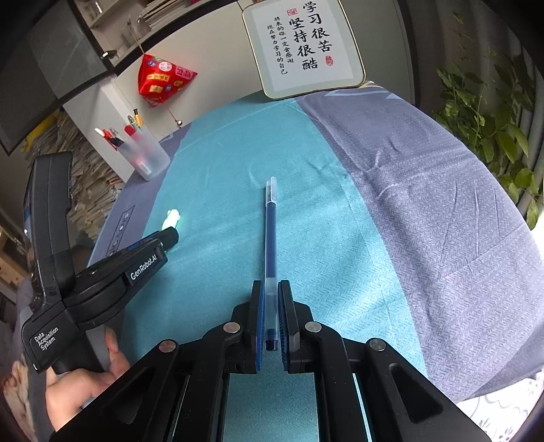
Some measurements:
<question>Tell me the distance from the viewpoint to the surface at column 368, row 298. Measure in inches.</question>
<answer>4.3 inches</answer>
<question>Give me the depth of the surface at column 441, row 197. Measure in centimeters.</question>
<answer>12.1 centimeters</answer>
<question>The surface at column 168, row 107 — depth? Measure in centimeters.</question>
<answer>60.8 centimeters</answer>
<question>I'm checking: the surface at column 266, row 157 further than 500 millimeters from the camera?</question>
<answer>no</answer>
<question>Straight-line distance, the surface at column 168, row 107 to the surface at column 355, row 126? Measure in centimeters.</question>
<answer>70.6 centimeters</answer>
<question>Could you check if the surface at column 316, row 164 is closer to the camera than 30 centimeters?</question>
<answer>yes</answer>
